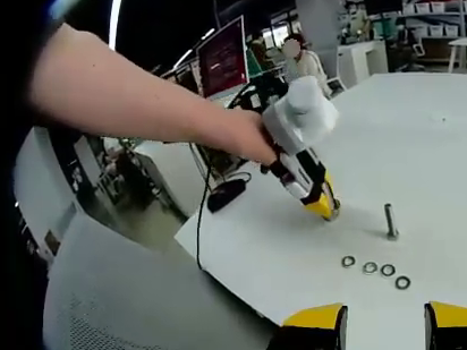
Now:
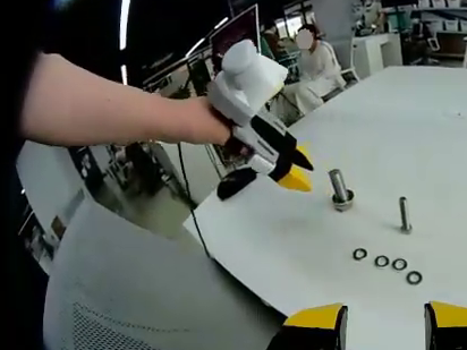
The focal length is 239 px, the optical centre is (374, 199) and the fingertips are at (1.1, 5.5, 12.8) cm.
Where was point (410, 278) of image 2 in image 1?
[399, 283]
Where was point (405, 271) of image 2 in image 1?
[393, 276]
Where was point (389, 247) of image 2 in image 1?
[377, 253]
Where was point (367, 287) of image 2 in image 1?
[356, 293]
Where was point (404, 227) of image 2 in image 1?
[390, 233]
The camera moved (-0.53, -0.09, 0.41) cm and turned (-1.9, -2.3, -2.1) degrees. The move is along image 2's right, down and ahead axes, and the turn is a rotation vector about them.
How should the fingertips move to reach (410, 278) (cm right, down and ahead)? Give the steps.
Match in image 1: (399, 283)
Lens distortion: small
With the camera's turn undone = (399, 283) rotated by (1.9, 2.3, 2.1) degrees = (405, 276)
Parallax in x = 405 - 410 = -5 px, too small to triangulate
Depth by eye: about 27.7 cm
Right of the camera: about 4.4 cm
Down from the camera: about 9.7 cm
Offset = (right, down, depth) - fingertips = (4.4, 9.7, 27.7) - (1.1, 5.5, 12.8) = (3.3, 4.2, 14.9) cm
Between the fingers? no
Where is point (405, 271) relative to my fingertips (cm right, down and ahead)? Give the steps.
Match in image 1: (393, 276)
Lens distortion: small
With the camera's turn undone = (393, 276) rotated by (1.9, 2.3, 2.1) degrees = (400, 268)
Parallax in x = 400 - 405 = -5 px, too small to triangulate
Depth by eye: about 28.7 cm
Right of the camera: about 3.9 cm
Down from the camera: about 9.0 cm
Offset = (right, down, depth) - fingertips = (3.9, 9.0, 28.7) - (1.1, 5.5, 12.8) = (2.8, 3.5, 15.9) cm
Between the fingers? no
